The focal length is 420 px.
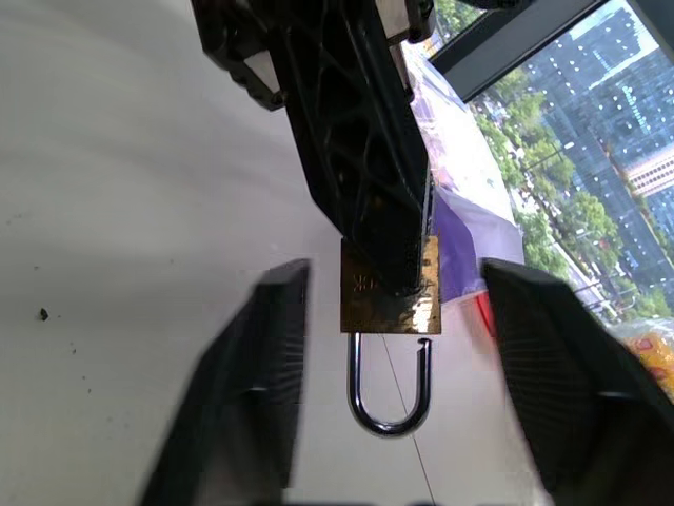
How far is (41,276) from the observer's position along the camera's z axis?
17.4 cm

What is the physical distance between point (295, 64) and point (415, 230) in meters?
0.047

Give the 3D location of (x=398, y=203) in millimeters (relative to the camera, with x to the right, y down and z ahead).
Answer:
(15, -11, 93)

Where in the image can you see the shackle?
(389,391)

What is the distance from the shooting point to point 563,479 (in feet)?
0.225

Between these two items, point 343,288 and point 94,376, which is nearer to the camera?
point 343,288

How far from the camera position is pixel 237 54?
4.42 inches

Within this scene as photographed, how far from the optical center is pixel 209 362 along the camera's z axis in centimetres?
6.7

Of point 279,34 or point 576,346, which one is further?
point 279,34

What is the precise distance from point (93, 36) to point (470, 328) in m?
0.407

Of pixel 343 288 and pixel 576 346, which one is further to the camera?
pixel 343 288

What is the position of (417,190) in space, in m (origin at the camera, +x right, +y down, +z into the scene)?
(0.019, -0.014, 0.093)

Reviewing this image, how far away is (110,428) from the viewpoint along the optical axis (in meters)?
0.166

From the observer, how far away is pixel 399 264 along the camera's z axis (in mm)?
99

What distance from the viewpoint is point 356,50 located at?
8.7 centimetres

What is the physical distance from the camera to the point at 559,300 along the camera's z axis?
0.076 metres

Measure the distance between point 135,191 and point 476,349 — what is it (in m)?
0.347
